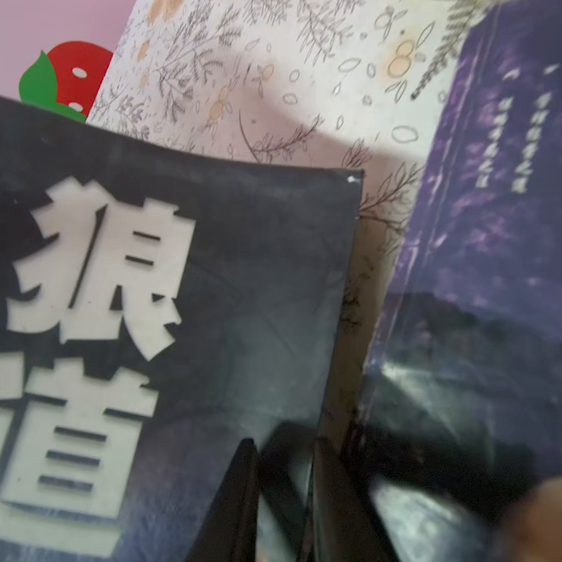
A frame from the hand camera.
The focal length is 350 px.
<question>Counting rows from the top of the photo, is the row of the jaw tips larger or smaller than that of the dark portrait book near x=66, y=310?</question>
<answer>Larger</answer>
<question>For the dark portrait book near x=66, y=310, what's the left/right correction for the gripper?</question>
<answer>61 mm left</answer>
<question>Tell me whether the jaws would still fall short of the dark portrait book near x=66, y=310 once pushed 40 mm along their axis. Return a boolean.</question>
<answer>False</answer>
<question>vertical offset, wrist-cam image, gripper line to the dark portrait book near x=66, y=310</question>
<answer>30 mm up</answer>
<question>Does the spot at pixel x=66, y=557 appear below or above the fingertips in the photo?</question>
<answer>Below</answer>
